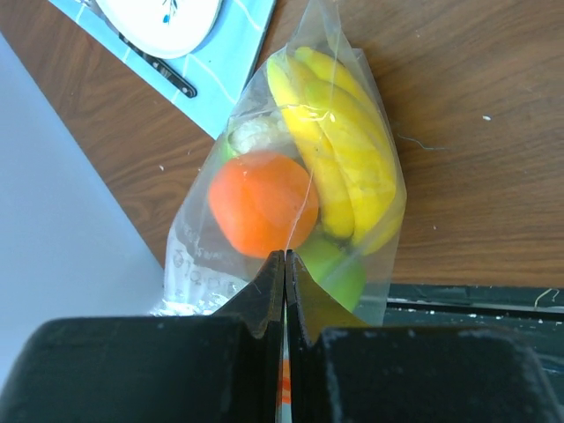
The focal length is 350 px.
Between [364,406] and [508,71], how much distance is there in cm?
26.9

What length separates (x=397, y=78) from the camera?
0.887 ft

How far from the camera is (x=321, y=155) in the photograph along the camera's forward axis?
232 mm

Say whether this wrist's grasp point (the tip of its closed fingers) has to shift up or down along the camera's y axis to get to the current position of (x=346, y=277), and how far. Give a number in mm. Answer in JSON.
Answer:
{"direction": "down", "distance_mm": 27}

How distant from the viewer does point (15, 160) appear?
594mm

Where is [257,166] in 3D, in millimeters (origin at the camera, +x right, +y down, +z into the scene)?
(-21, -34, 231)

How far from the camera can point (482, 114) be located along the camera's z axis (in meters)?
0.25

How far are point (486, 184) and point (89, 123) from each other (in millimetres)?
595

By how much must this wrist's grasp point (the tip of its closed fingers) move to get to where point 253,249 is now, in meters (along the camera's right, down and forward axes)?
(-0.022, 0.004, 0.081)

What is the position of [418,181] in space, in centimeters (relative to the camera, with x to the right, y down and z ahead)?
(11.5, -3.2, 30.9)

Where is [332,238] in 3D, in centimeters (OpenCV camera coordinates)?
(3.1, 1.5, 25.0)

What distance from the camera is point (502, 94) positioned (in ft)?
0.78

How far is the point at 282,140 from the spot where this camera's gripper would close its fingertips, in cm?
11.1

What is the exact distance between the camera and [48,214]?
2.036ft

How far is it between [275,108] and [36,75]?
57.8cm

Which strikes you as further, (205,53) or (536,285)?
(205,53)

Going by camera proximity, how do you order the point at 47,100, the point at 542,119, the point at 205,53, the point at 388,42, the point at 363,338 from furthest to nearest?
the point at 47,100 → the point at 205,53 → the point at 388,42 → the point at 542,119 → the point at 363,338

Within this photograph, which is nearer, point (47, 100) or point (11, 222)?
point (11, 222)

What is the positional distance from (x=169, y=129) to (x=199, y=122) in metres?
0.08

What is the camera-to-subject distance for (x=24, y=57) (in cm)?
58.0

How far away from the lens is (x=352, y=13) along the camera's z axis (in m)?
0.26

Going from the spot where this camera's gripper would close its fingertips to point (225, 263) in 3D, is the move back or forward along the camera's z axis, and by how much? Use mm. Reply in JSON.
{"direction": "forward", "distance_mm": 85}

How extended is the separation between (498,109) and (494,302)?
0.638ft

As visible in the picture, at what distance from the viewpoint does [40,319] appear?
0.60 meters

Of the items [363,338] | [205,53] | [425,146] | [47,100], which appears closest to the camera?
[363,338]

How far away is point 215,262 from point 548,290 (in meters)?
0.29
